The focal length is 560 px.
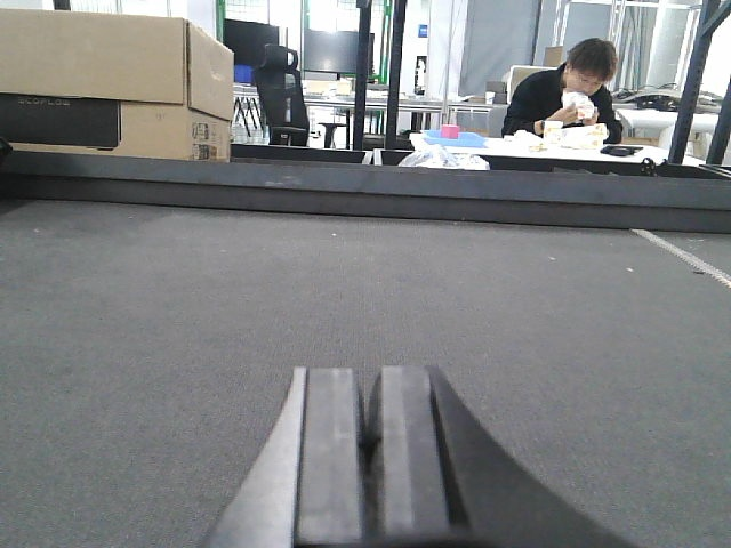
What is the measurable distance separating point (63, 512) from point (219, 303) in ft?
0.933

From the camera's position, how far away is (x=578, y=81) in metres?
2.266

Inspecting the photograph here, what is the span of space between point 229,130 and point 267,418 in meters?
0.894

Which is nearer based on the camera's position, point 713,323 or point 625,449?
point 625,449

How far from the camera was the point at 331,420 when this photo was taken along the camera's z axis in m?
0.094

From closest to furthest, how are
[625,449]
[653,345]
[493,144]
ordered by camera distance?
[625,449] < [653,345] < [493,144]

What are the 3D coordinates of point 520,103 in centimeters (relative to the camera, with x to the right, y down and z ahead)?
(64.8, -63.1, 236.9)

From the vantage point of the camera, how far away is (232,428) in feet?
1.234

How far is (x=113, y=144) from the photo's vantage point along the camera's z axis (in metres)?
0.916

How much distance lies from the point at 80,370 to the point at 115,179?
0.547m

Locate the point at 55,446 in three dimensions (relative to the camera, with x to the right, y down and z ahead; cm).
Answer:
(-18.9, 11.8, 35.0)

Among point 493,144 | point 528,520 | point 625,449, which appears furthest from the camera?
point 493,144

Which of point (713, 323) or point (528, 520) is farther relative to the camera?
point (713, 323)

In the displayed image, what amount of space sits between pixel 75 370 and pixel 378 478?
42.2cm

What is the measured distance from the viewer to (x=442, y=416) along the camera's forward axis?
0.096m

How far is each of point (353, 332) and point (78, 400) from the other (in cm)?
22.8

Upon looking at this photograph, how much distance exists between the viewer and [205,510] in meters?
0.307

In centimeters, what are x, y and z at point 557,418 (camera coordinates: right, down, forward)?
(13.9, 11.8, 40.9)

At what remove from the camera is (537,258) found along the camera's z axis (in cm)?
75.4

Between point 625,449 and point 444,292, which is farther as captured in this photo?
point 444,292

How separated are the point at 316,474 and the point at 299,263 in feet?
2.031

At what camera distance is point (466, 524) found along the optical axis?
0.071 metres

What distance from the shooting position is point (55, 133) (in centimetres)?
91.3
